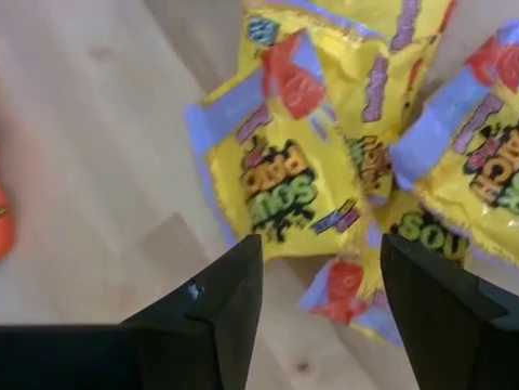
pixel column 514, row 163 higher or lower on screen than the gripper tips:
higher
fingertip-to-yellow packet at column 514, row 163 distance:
77 mm
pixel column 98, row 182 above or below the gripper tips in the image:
above
